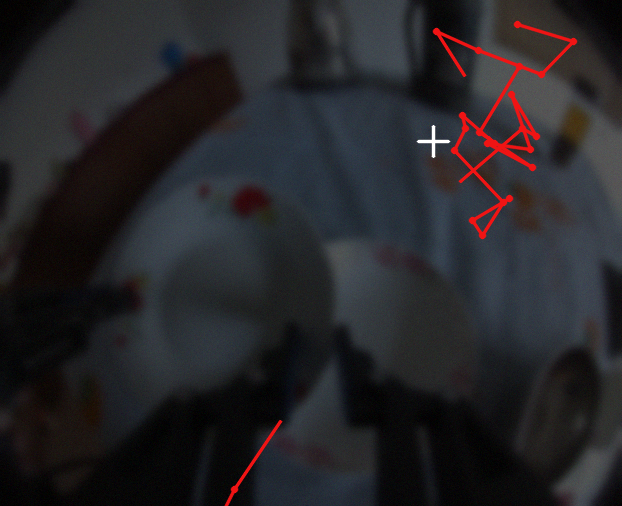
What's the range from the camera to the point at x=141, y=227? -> 150 millimeters.
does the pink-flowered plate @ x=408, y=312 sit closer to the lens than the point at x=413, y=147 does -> Yes.
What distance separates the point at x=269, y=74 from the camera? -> 1614 millimeters.
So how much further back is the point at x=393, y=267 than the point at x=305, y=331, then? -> 62 millimeters.
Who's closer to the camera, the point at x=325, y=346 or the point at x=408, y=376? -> The point at x=325, y=346.
